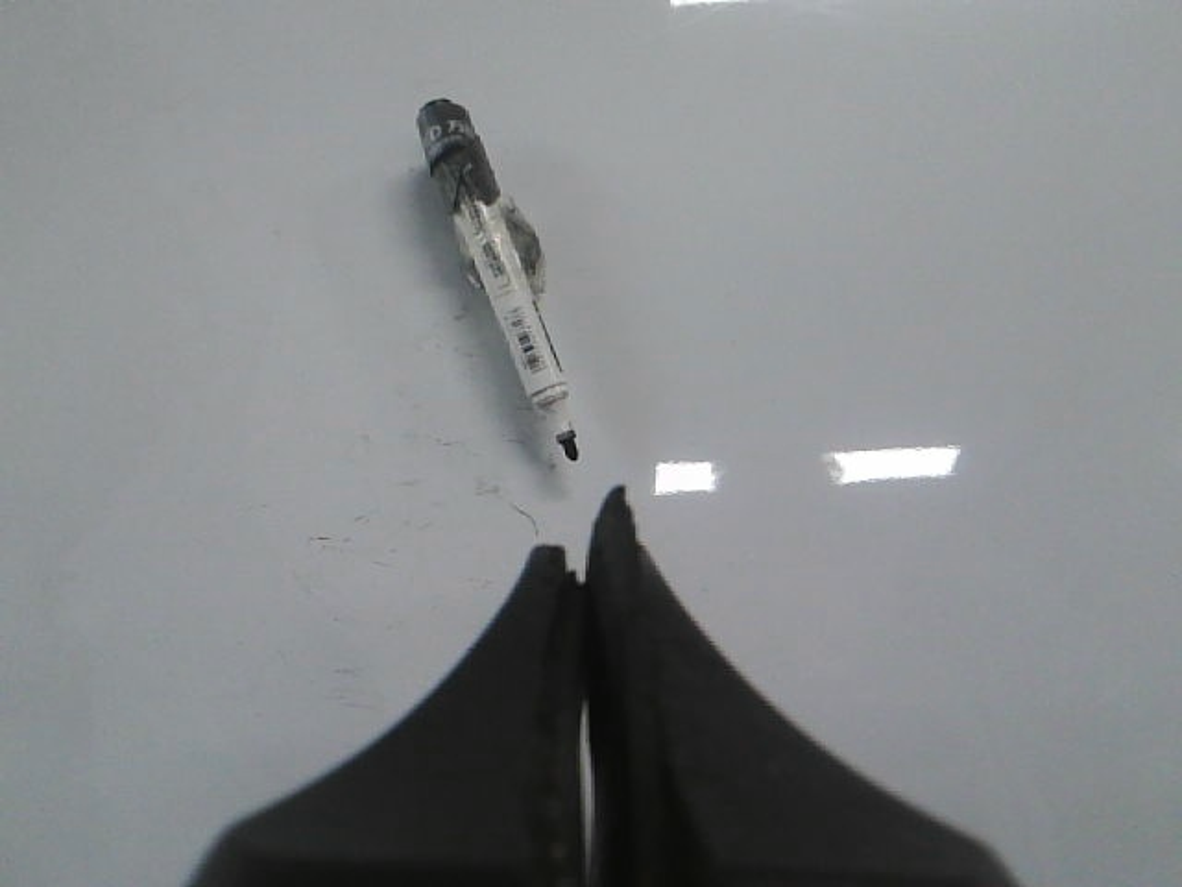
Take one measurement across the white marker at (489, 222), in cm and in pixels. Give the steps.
Physical size ~ 13.4 cm
Edge pixels: (443, 99), (577, 452)
Size in the image = sqrt((577 - 443)**2 + (452 - 99)**2) = 378 px
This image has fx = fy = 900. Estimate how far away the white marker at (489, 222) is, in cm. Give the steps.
Depth = focal length * physical size / size in the image = 900 * 13.4 / 378 = 31.9 cm
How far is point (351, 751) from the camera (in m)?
0.317
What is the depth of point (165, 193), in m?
0.347
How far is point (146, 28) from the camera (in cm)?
35.6
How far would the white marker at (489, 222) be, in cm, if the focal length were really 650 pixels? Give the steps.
Depth = focal length * physical size / size in the image = 650 * 13.4 / 378 = 23.0 cm
